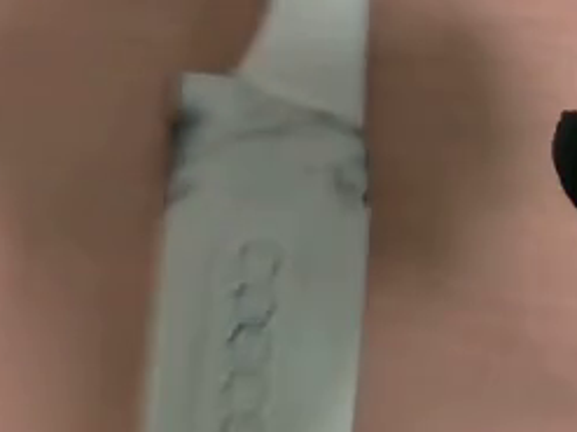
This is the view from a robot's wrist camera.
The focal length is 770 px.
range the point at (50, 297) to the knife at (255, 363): 51mm
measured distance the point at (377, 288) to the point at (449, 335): 19mm
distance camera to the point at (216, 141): 168mm
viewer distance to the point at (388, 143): 186mm
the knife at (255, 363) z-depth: 163mm
